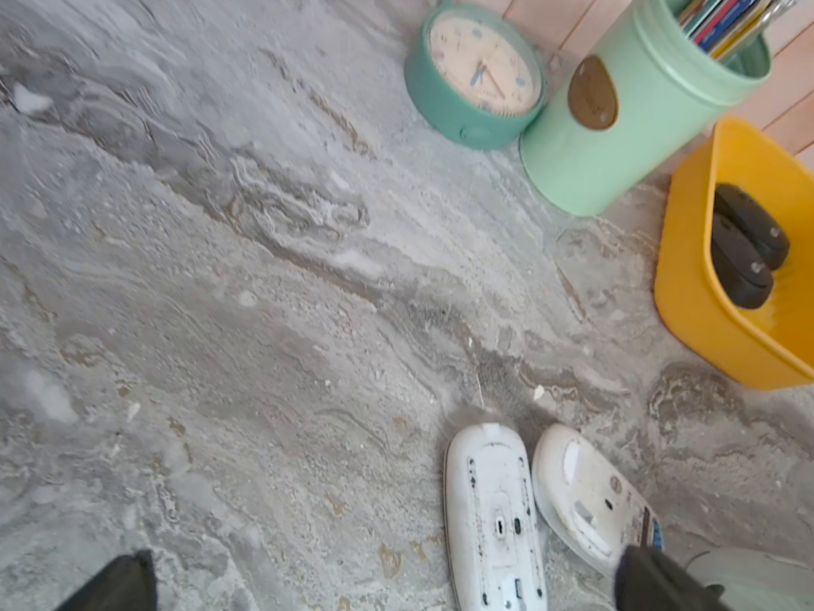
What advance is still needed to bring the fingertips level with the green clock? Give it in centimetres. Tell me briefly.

37.7 cm or so.

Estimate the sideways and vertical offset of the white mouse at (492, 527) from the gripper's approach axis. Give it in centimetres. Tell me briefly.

Move 6.1 cm right and 15.0 cm down.

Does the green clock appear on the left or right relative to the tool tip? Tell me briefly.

Pretty sure it's right.

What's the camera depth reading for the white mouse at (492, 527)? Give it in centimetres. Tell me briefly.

About 27.8 cm from the camera.

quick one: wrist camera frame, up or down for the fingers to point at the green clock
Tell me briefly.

I'd say up.

